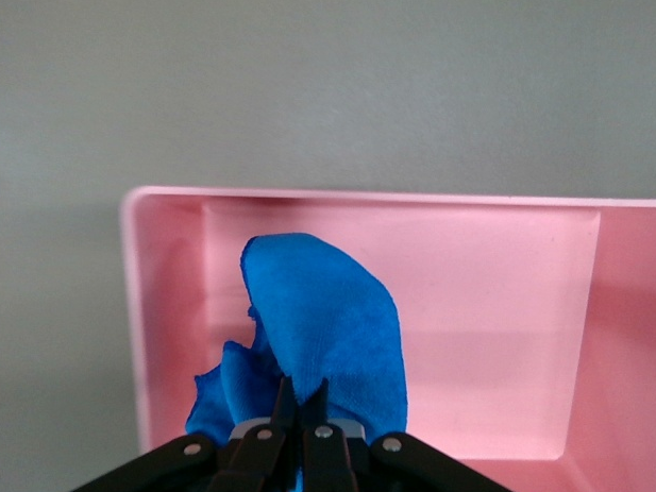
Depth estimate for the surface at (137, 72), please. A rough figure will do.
12 in or so.
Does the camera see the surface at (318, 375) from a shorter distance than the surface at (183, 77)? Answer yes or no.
yes
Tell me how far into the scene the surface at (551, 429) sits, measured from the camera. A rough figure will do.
That's 14 in.
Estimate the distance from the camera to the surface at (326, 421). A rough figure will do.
I'd estimate 5 in.
